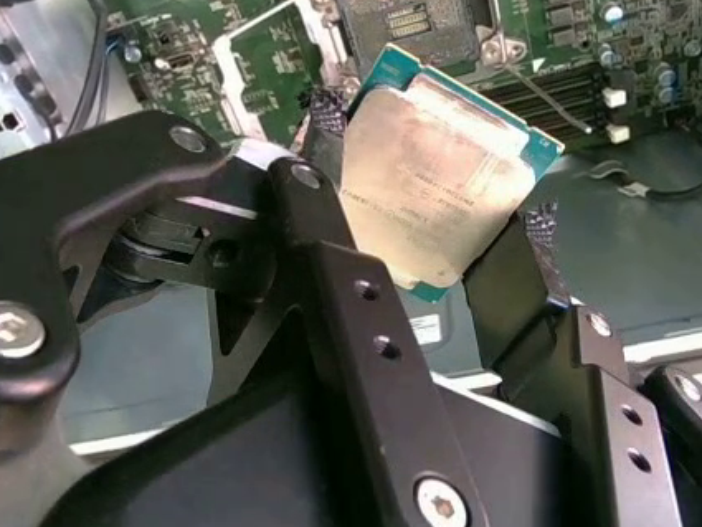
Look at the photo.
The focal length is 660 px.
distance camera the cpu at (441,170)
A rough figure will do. 0.14 meters.
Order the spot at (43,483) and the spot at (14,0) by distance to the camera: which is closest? The spot at (43,483).
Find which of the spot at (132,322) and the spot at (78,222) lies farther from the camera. The spot at (132,322).
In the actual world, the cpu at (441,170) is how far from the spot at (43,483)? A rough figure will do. 0.10 meters.
